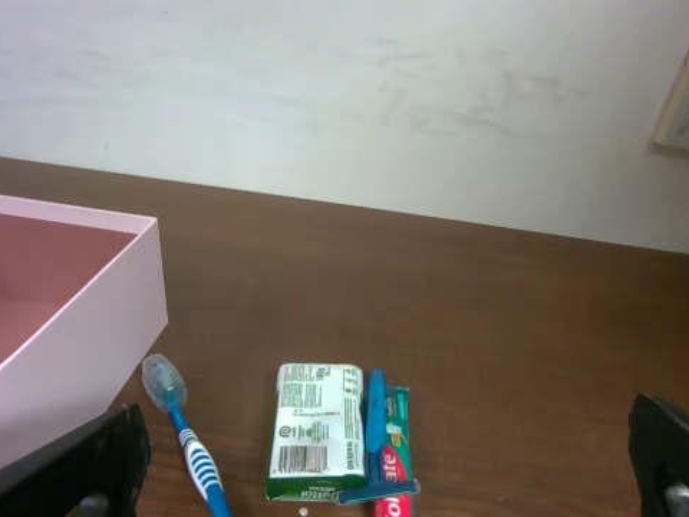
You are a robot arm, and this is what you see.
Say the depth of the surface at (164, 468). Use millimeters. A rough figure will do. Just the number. 268
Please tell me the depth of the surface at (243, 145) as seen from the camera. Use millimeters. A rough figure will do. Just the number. 606
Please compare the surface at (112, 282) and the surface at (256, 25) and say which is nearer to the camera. surface at (112, 282)
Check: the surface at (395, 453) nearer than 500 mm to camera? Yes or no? yes
